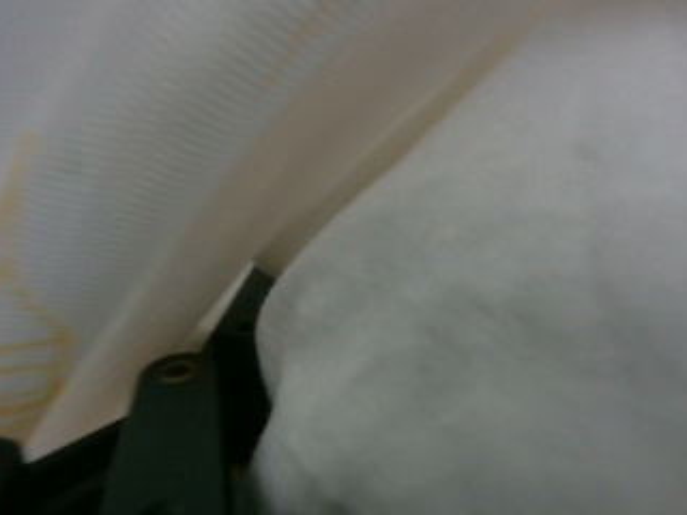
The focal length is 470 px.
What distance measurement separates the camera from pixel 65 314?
116 millimetres

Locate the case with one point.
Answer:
[71, 162]

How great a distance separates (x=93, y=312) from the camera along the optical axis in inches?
4.46

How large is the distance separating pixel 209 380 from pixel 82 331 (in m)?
0.053

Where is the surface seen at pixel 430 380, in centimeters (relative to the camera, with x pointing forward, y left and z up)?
(7.9, -1.5, -2.1)

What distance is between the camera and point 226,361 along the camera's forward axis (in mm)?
89

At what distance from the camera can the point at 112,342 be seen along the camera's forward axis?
11.3 centimetres

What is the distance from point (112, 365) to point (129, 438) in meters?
0.051

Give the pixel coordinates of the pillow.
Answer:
[554, 280]

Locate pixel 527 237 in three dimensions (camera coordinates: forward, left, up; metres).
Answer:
(0.093, -0.037, 0.004)

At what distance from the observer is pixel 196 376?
3.24 inches

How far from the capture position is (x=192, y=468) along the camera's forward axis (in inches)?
2.50

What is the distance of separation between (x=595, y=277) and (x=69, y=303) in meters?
0.119

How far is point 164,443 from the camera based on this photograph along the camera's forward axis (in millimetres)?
68

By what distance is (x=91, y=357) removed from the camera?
0.115 metres
